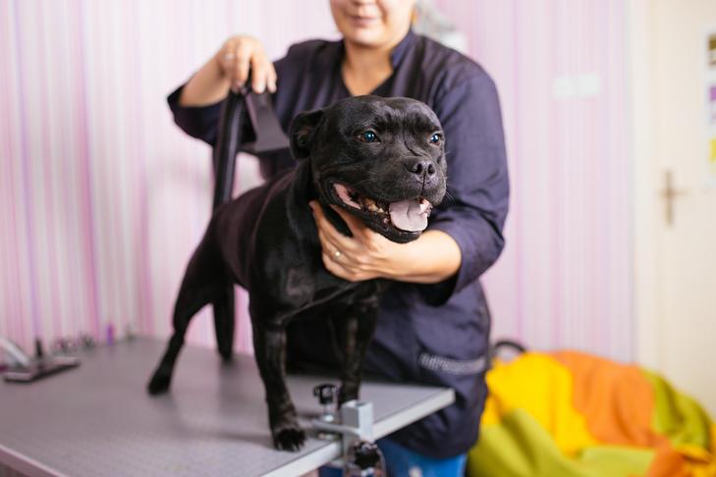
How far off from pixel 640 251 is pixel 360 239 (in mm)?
2111

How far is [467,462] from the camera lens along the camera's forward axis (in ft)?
6.07

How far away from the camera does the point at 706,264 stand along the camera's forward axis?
2451 millimetres

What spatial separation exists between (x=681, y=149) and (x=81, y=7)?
218 cm

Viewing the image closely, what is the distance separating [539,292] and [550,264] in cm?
14

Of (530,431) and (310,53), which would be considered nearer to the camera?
(310,53)

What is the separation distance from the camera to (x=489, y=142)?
979mm

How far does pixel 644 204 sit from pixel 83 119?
210 cm

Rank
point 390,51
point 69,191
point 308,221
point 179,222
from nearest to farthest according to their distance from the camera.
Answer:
point 308,221 < point 390,51 < point 69,191 < point 179,222

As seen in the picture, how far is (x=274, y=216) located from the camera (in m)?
0.86

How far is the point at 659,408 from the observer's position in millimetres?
2143

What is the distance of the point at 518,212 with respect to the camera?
114 inches

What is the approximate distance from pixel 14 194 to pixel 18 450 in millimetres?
780

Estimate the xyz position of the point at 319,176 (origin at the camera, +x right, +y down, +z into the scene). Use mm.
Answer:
(-47, -76, 768)

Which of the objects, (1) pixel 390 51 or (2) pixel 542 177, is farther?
(2) pixel 542 177

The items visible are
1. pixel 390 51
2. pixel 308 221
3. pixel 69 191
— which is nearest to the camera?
pixel 308 221

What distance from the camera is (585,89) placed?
2.67m

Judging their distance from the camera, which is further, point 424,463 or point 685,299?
point 685,299

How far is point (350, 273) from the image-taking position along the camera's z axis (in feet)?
2.77

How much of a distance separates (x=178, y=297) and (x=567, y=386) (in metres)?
1.54

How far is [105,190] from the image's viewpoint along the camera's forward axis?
1697 mm

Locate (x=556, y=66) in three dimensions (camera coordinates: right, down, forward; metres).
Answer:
(0.86, -0.75, 2.74)

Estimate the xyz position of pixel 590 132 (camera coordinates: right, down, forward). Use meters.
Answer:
(0.98, -0.45, 2.68)
